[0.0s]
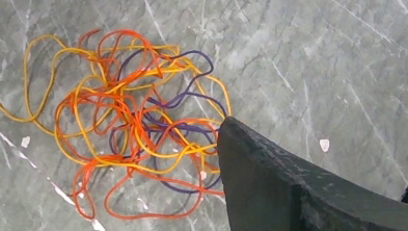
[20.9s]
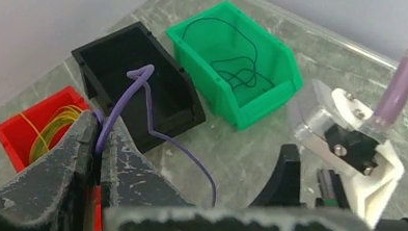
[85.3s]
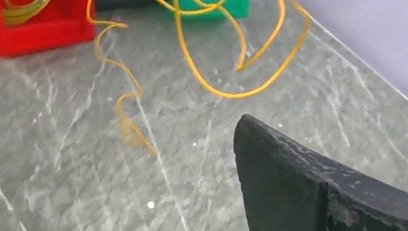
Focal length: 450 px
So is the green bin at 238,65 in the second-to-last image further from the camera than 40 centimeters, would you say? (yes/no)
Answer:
Yes.
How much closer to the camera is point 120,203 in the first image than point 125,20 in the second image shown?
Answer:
44.9 centimeters.
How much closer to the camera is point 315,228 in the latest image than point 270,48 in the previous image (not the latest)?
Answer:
56.7 centimeters.
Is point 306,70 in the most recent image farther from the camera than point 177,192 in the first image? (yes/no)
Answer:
Yes.
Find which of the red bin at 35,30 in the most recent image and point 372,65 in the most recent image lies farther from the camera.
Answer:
Point 372,65 in the most recent image.
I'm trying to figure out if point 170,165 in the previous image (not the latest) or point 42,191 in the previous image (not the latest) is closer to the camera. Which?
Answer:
Point 42,191 in the previous image (not the latest).
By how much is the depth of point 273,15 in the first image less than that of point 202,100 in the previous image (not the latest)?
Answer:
27.6 centimeters.
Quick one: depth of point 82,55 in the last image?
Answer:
About 52.7 centimeters.
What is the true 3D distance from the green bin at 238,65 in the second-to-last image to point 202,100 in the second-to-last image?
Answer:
About 9.0 centimeters.
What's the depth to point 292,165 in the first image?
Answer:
About 10.6 centimeters.
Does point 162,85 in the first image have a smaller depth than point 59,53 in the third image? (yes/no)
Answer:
Yes.
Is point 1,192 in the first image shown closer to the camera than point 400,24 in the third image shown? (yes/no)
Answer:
Yes.
